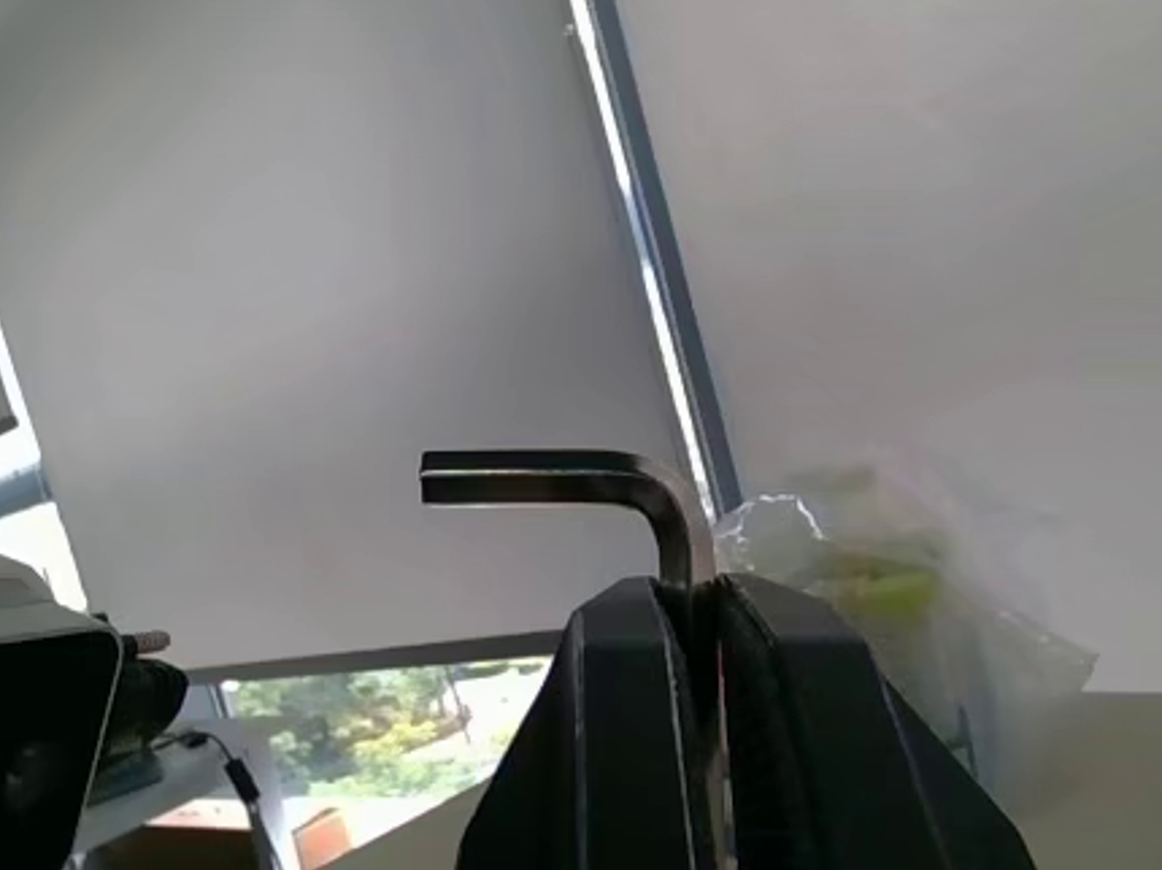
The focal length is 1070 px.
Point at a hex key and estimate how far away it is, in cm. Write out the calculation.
Location: (539, 482)
Edges: (446, 451), (711, 537)
Size in pixels = √((711 - 446)² + (537 - 451)²) = 279 px
Actual size ≈ 3.0 cm
Distance = focal length × actual size / size in pixels = 1070 × 3.0 / 279 = 11.5 cm
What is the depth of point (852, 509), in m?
0.601
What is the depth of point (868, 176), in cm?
74.4
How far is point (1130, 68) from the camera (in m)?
0.615
